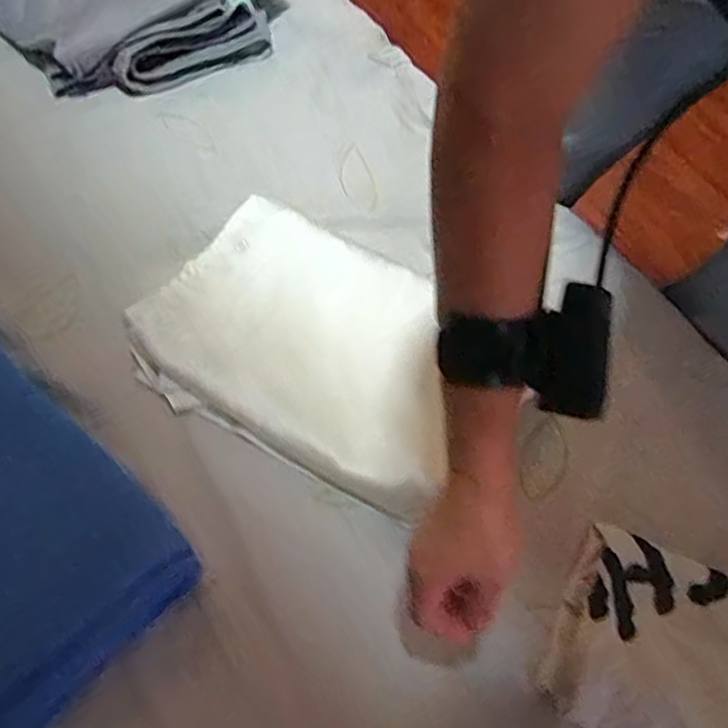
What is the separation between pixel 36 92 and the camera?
0.652 m

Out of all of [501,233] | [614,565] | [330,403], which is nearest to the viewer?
[501,233]

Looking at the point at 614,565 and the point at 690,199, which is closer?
the point at 614,565

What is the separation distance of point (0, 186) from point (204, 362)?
266 mm

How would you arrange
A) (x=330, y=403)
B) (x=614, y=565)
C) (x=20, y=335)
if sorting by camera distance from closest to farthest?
1. (x=614, y=565)
2. (x=330, y=403)
3. (x=20, y=335)

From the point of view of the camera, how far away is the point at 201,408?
0.488 meters

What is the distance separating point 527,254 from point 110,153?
0.460m

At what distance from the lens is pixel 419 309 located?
522 mm

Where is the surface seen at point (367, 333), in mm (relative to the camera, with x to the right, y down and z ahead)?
(5, -23, 517)

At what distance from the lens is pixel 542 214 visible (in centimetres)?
32.3

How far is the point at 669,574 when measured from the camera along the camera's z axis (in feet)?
1.360

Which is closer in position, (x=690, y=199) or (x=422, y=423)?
(x=422, y=423)

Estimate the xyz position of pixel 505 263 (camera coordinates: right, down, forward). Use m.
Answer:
(0.075, -0.051, 0.328)

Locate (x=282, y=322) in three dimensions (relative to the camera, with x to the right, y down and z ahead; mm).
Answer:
(-64, -31, 522)

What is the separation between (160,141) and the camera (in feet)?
2.088

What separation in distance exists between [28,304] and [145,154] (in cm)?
18.5

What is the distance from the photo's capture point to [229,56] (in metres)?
0.670

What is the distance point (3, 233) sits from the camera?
57.6 cm

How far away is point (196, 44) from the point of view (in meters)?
0.654

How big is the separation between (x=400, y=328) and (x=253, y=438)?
0.146 meters

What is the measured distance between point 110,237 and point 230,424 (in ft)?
0.717

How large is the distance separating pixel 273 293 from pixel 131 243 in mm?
142

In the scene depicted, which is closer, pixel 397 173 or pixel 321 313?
pixel 321 313
